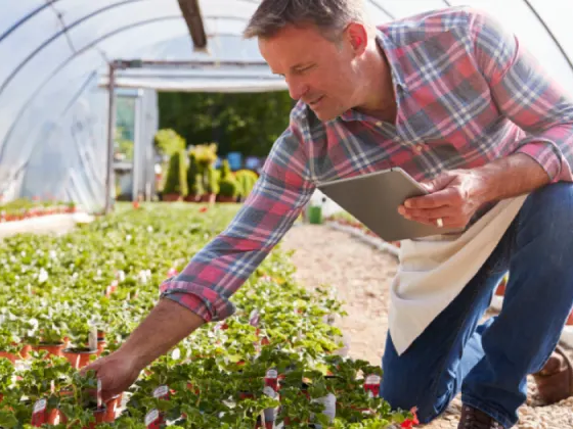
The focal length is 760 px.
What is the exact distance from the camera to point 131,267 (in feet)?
14.4

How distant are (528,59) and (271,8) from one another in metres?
0.75

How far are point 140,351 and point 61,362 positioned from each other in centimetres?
33

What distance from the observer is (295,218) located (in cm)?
225

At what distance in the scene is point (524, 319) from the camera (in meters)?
1.99

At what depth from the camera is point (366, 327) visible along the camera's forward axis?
4164 millimetres

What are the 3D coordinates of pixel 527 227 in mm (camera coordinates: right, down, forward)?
(651, 35, 2035)

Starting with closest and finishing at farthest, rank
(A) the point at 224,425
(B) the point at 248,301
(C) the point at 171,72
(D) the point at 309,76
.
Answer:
(A) the point at 224,425, (D) the point at 309,76, (B) the point at 248,301, (C) the point at 171,72

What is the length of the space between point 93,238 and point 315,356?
419cm

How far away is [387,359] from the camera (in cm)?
248

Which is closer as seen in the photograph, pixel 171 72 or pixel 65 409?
pixel 65 409

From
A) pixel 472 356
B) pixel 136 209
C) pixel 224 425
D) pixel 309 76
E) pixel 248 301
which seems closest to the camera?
pixel 224 425

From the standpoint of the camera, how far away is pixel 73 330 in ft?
8.80

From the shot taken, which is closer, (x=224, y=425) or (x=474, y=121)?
(x=224, y=425)

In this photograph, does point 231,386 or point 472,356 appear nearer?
point 231,386

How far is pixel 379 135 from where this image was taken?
2.22 metres

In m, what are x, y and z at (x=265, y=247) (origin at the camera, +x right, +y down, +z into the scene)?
(-0.06, 0.10, 2.24)

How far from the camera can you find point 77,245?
5613 mm

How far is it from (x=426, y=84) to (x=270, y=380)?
94cm

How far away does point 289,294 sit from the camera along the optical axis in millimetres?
3539

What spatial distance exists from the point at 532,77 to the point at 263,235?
34.6 inches

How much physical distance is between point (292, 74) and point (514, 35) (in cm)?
69

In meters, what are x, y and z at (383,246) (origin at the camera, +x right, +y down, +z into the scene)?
(1.13, 0.38, 8.79)
